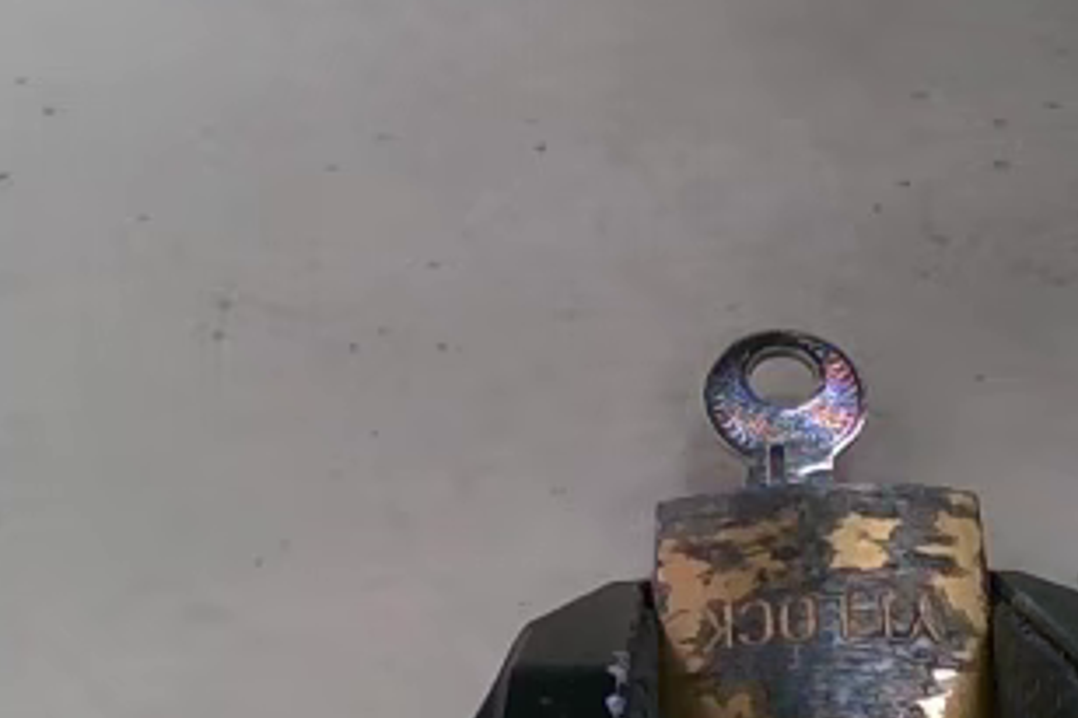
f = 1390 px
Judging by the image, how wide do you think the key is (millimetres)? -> Approx. 11mm.
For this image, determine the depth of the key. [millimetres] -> Approx. 109mm.
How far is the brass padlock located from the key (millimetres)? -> Approx. 24mm.
